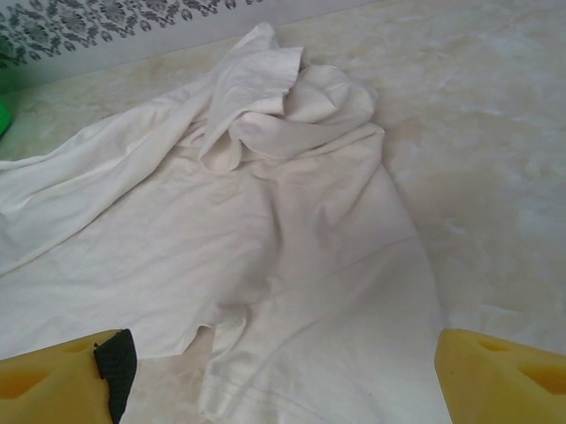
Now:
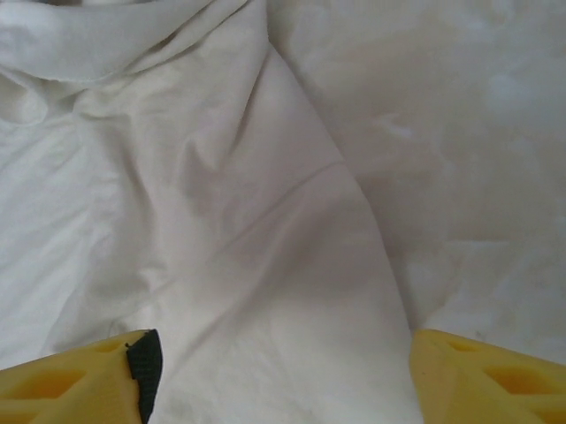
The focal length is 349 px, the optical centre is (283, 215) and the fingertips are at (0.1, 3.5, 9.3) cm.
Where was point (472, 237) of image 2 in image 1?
[498, 305]
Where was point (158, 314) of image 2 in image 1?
[274, 308]
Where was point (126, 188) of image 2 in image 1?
[271, 224]
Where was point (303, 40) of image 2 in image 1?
[401, 162]
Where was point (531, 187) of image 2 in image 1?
[541, 283]
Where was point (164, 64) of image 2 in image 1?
[310, 157]
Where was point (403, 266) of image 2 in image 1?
[449, 313]
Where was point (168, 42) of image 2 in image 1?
[321, 146]
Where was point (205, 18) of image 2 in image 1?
[345, 138]
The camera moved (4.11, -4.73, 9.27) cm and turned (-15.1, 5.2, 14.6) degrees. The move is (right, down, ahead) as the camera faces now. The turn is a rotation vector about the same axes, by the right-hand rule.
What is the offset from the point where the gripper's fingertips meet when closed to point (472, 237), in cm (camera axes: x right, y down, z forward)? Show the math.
Match in image 1: (498, 305)
Lens distortion: small
With the camera's turn undone = (498, 305) rotated by (15.1, -5.2, -14.6) degrees = (458, 161)
Shift in y = 161 − 237 = -76 px
Pixels from centre = 161 − 215 = -54 px
Depth = (focal length × move down − pixels from centre × move ahead) / shift = (349 × (-4.73) − (-54) × 9.27) / (-76) = (-1650.77 − (-500.58)) / (-76) = -1150.19 / (-76) = 15.1 cm
Right of the camera = (x − centre x) × depth / focal length = (472 − 283) × 15.1 / 349 = 8.2 cm
Down from the camera = (y − centre y) × depth / focal length = (237 − 215) × 15.1 / 349 = 1.0 cm
Offset = (right, down, depth) − fingertips = (8.2, 1.0, 15.1) − (0.1, 3.5, 9.3) = (8.1, -2.5, 5.8) cm
Between the fingers? no
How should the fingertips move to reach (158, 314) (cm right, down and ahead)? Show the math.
Match in image 1: (274, 308)
Lens distortion: small
With the camera's turn undone = (274, 308) rotated by (15.1, -5.2, -14.6) degrees = (255, 218)
Shift in x = 255 − 158 = 97 px
Pixels from centre = 255 − 283 = -28 px
Depth = (focal length × move right − pixels from centre × move ahead) / shift = (349 × 4.11 − (-28) × 9.27) / 97 = (1434.39 − (-259.56)) / 97 = 1693.95 / 97 = 17.5 cm
Right of the camera = (x − centre x) × depth / focal length = (158 − 283) × 17.5 / 349 = -6.3 cm
Down from the camera = (y − centre y) × depth / focal length = (314 − 215) × 17.5 / 349 = 5.0 cm
Offset = (right, down, depth) − fingertips = (-6.3, 5.0, 17.5) − (0.1, 3.5, 9.3) = (-6.4, 1.5, 8.2) cm
Between the fingers? no
